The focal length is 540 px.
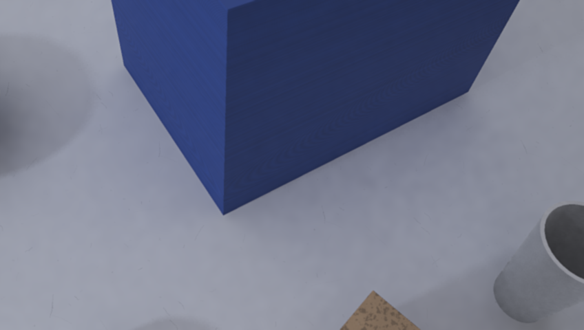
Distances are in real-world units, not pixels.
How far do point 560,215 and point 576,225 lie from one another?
0.017 m

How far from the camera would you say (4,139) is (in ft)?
1.573

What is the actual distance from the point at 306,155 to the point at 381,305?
0.165 m

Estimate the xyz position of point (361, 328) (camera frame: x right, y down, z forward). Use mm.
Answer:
(43, 100, 331)

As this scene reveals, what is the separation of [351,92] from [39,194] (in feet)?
0.893

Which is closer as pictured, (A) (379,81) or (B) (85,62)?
(A) (379,81)

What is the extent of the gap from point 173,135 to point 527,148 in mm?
348

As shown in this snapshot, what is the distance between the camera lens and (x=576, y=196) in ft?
1.694

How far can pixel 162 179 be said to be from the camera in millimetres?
475

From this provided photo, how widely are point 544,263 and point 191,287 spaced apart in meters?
0.257

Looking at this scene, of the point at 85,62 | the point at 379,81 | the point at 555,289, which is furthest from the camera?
the point at 85,62

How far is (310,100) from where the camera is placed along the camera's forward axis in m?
0.400

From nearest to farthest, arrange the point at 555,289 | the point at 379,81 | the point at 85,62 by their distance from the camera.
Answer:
the point at 555,289, the point at 379,81, the point at 85,62

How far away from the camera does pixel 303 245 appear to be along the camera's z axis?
45.4 cm

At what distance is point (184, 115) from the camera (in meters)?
0.435

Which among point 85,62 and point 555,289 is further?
point 85,62

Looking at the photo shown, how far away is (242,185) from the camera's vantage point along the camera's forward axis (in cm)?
44.0

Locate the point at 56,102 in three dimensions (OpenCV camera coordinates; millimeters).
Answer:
(-222, -59, 509)

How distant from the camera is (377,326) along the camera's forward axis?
0.333 meters

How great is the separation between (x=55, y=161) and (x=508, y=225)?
1.335 feet

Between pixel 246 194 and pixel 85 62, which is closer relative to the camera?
pixel 246 194

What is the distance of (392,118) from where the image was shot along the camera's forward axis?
0.515m

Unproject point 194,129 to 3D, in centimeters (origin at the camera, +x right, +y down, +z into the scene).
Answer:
(-7.7, -2.8, 42.6)
